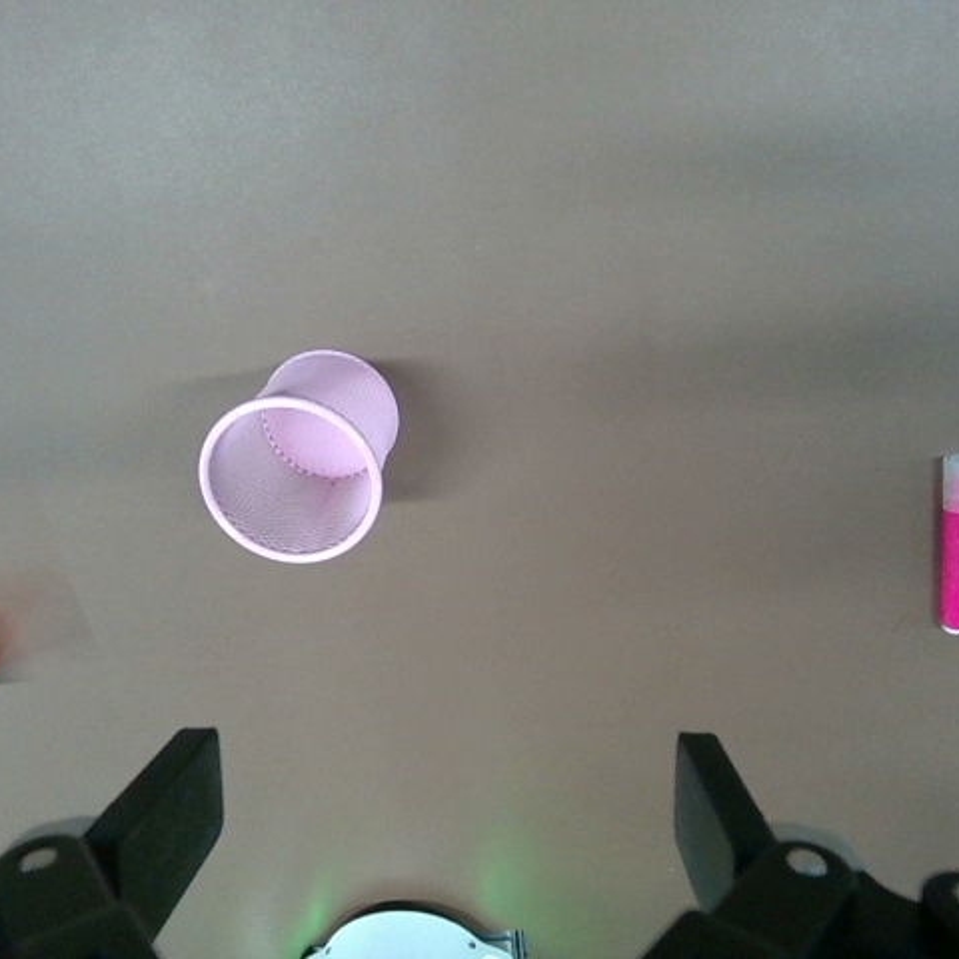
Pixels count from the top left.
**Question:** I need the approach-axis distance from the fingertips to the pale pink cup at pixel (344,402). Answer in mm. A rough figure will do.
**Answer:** 237 mm

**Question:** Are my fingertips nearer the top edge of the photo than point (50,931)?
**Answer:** yes

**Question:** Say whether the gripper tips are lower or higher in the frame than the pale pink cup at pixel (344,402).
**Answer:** lower

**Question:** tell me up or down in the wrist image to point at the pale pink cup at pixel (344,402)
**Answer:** up

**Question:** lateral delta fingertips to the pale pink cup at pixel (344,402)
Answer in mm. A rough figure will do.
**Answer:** left by 67 mm

